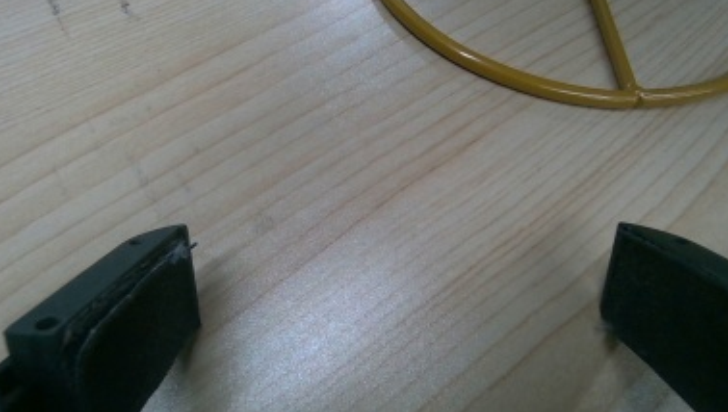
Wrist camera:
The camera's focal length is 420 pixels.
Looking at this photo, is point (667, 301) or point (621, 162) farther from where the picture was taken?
Out of point (667, 301) and point (621, 162), the one further from the camera is point (621, 162).

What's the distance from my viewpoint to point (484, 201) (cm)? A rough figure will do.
In this image, the depth of point (484, 201) is roughly 13 centimeters.

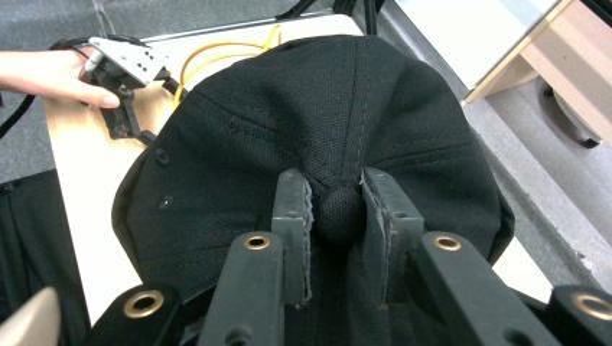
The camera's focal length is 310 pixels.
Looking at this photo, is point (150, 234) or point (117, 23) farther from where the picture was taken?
Out of point (150, 234) and point (117, 23), the one further from the camera is point (117, 23).

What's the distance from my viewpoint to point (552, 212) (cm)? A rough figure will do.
In this image, the depth of point (552, 212) is roughly 136 centimeters.

